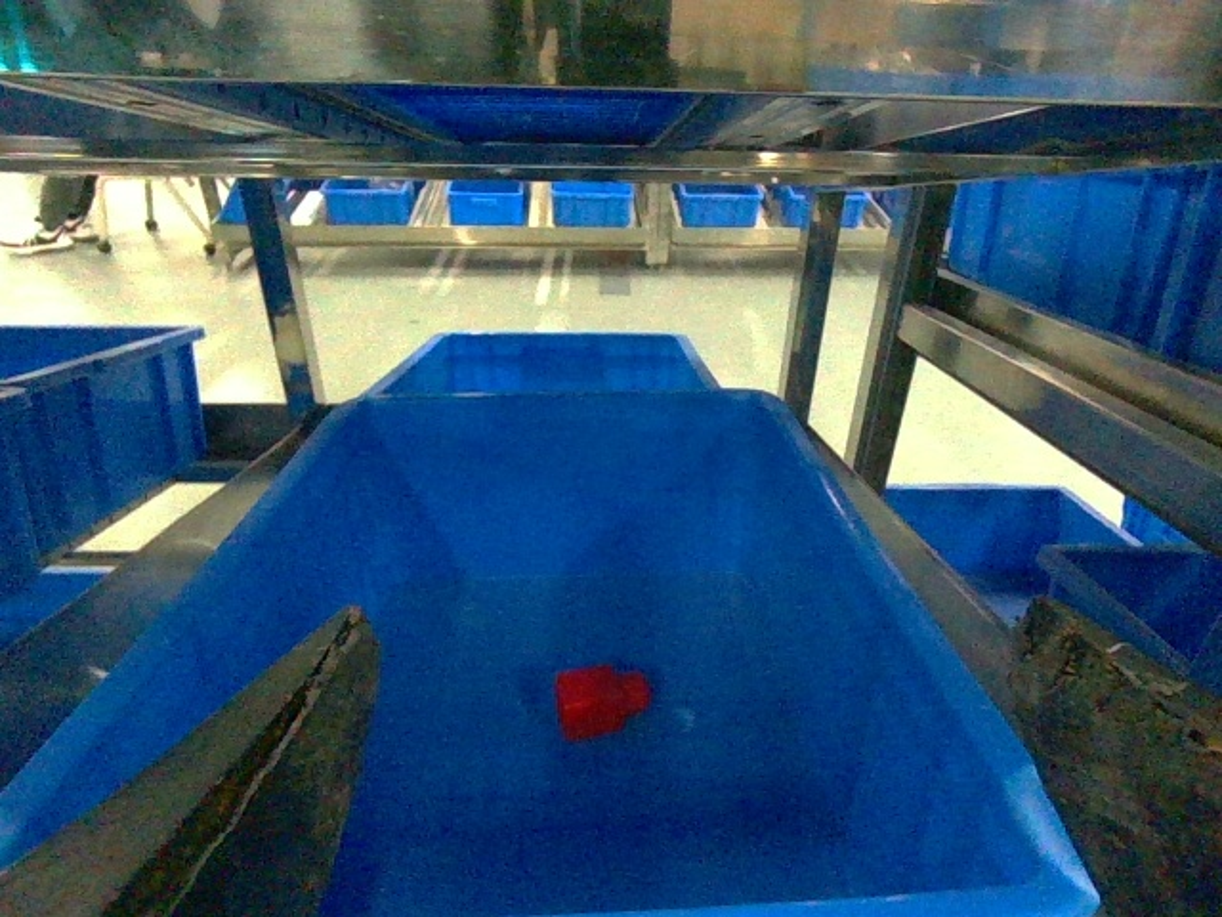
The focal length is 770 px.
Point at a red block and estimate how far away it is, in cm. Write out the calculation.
Position in the image: (606, 702)
Endpoints: (600, 664), (609, 734)
Size in pixels = √((609 − 600)² + (734 − 664)²) = 71 px
True size ≈ 4.4 cm
Depth = focal length × true size / size in pixels = 770 × 4.4 / 71 = 47.7 cm
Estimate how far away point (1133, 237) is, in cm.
64.6
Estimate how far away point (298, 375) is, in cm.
100.8
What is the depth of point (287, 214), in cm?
94.3
